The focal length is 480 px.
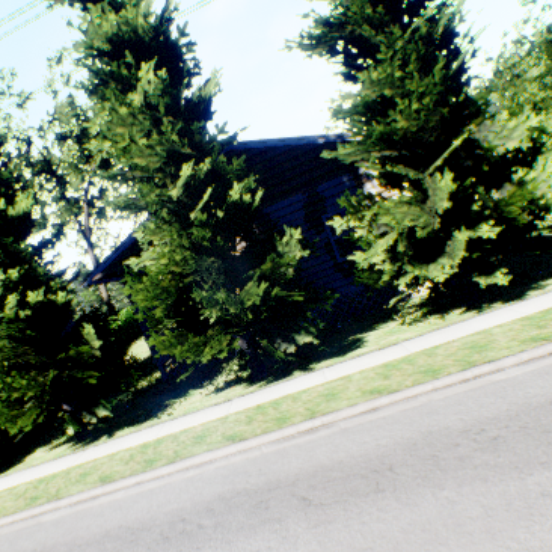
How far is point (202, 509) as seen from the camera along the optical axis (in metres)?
6.30

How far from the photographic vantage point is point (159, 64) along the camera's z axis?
1211 cm

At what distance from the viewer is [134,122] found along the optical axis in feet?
37.3

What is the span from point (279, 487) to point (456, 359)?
4.12 meters

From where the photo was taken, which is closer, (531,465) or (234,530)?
(531,465)

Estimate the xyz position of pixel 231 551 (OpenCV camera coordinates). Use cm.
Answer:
(-50, 309, 504)

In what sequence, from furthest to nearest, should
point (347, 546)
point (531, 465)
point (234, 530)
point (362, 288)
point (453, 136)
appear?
point (362, 288), point (453, 136), point (234, 530), point (531, 465), point (347, 546)

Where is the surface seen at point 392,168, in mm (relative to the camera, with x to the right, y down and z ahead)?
(2591, -2399, 12058)

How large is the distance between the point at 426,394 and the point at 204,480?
3.79 meters

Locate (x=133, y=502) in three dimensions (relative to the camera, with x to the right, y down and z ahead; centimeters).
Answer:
(-235, 373, 729)

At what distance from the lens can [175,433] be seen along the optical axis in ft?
32.9

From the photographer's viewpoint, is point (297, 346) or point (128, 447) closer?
point (128, 447)

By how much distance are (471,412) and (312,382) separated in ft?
13.5

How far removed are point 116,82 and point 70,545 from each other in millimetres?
10438

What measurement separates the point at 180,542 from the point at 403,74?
9.93 m

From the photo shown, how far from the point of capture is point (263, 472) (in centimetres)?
687

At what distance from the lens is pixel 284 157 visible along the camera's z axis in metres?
16.1

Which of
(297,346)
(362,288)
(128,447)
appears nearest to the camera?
(128,447)

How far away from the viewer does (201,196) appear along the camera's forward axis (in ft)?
41.3

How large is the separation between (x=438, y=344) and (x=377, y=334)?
3283 mm

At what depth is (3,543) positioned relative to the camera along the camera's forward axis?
733 cm

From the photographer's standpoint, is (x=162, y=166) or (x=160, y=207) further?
(x=162, y=166)

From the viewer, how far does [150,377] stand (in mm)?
17586
